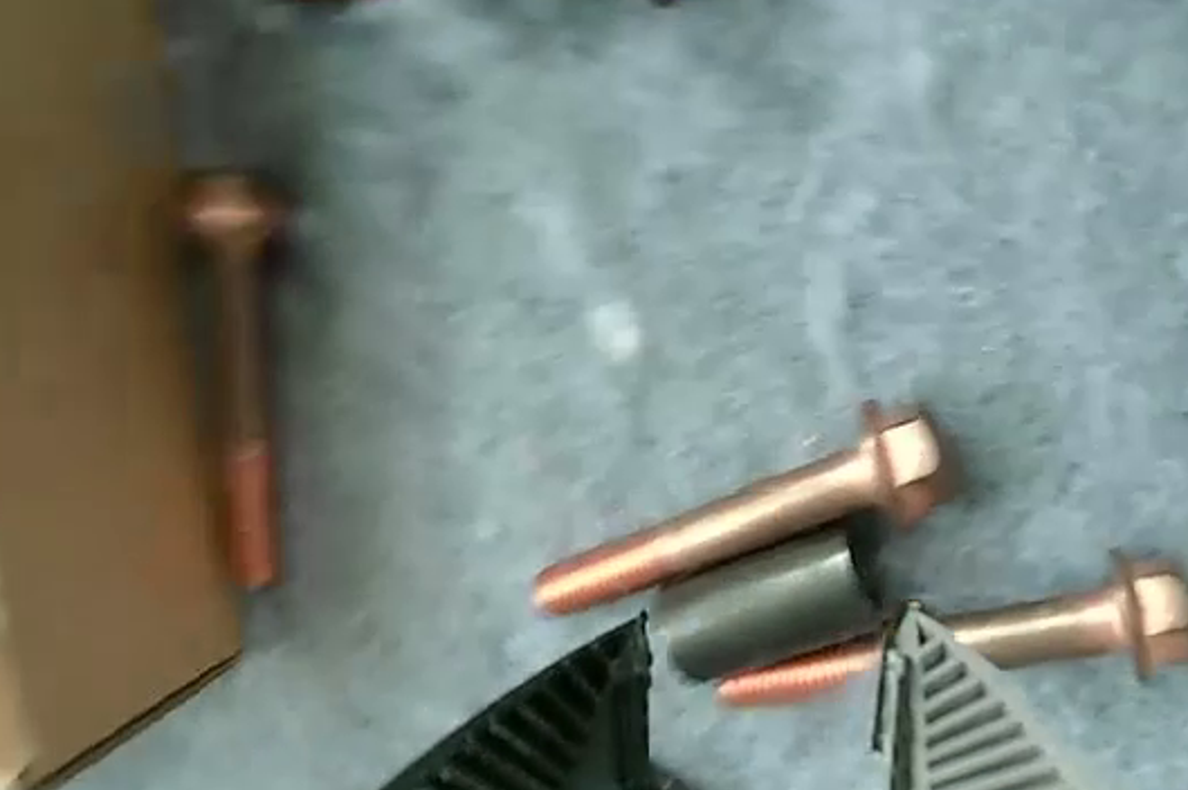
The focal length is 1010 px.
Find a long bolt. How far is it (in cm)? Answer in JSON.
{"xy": [232, 216], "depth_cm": 16.2}
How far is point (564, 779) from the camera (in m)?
0.101
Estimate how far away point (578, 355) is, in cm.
16.9
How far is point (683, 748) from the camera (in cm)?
18.5
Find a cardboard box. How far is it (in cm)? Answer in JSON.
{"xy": [111, 613], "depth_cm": 16.8}
